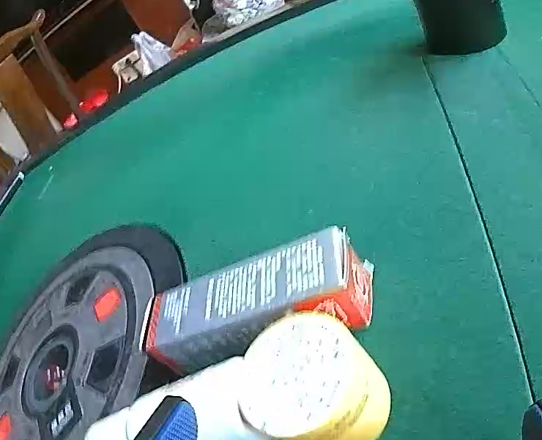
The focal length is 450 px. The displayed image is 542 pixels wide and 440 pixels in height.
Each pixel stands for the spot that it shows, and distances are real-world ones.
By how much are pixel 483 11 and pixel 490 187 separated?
14.2 centimetres

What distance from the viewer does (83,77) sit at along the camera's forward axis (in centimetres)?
229.0

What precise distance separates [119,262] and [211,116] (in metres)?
0.155

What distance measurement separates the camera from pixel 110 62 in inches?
87.80

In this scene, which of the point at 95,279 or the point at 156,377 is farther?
the point at 95,279

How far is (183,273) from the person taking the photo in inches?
9.85

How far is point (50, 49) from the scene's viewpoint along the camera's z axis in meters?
2.155

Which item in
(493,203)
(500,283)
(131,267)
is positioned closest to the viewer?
(500,283)

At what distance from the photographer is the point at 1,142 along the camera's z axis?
2.606 meters

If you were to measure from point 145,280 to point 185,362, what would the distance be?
0.092m

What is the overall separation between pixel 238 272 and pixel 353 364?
0.071m

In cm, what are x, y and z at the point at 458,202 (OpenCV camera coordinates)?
(8.1, -0.9, 18.5)

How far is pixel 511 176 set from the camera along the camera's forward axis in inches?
7.03

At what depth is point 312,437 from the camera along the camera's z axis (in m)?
0.116

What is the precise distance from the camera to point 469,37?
0.256 metres

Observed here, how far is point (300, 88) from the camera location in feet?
1.099

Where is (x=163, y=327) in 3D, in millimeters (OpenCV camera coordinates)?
(-46, 43, 182)

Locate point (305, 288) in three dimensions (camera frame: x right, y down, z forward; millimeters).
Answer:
(12, 24, 155)

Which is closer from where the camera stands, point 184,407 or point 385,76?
point 184,407

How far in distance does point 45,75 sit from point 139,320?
2.556 meters

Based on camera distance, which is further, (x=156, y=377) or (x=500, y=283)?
(x=156, y=377)

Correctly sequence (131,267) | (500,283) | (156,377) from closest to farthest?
(500,283), (156,377), (131,267)

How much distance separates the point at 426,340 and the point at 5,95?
3.886ft
